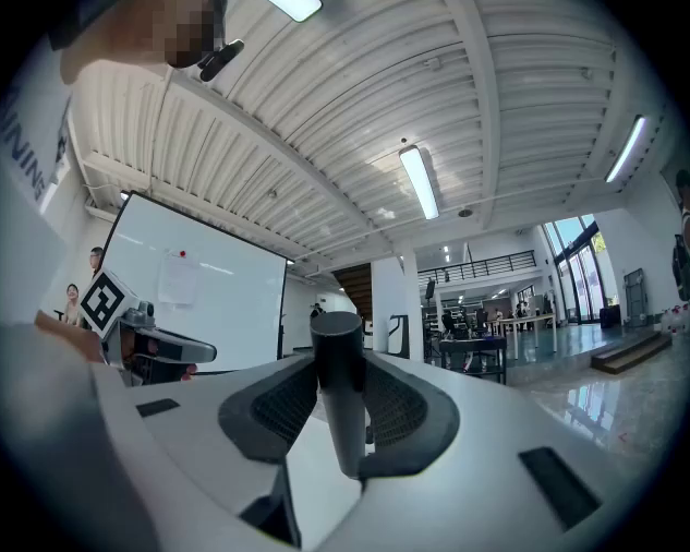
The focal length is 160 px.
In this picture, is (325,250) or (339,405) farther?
(325,250)

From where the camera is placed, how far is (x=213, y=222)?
265.2 centimetres

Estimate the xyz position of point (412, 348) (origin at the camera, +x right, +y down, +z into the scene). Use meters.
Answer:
(1.256, 1.349, 2.800)

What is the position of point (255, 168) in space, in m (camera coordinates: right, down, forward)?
(-1.113, -1.341, 1.677)

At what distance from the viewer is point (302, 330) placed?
5.194 metres

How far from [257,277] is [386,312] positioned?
3416 mm

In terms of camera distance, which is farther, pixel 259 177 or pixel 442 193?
pixel 442 193

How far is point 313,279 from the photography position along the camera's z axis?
213.80 inches

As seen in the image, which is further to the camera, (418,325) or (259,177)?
(418,325)

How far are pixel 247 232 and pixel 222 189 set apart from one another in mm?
1236

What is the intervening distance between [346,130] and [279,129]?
670 mm

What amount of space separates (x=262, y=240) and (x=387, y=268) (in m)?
3.348

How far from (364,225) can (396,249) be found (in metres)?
1.185

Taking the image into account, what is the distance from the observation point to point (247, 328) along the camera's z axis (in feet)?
3.353

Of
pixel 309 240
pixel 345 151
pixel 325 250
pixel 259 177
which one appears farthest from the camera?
pixel 325 250

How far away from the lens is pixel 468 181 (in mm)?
1763

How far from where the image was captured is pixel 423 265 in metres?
8.098

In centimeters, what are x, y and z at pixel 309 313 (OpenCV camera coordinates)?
(-123.9, 130.2, 552.0)

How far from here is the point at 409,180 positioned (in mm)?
1912

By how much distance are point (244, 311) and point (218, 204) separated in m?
2.344

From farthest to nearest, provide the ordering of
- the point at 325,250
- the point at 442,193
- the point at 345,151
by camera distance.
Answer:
1. the point at 325,250
2. the point at 442,193
3. the point at 345,151

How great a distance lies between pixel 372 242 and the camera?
3601 mm

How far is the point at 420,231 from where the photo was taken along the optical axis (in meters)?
3.107
